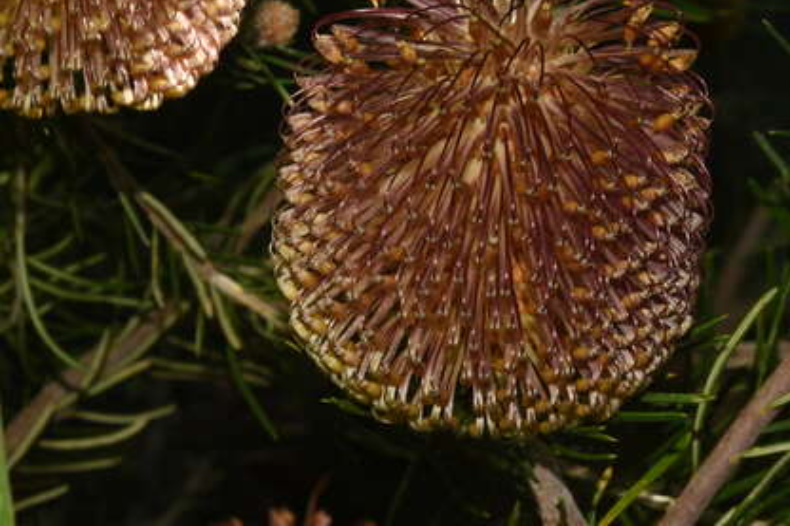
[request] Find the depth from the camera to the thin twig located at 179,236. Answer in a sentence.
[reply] The camera is separated from the thin twig located at 179,236 by 37.9 cm.
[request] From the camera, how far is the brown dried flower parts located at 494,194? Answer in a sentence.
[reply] Seen from the camera, the brown dried flower parts located at 494,194 lies at a depth of 30.2 cm.
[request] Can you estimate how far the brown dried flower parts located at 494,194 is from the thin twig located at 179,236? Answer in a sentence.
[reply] The Euclidean distance from the thin twig located at 179,236 to the brown dried flower parts located at 494,194 measures 9.8 cm.
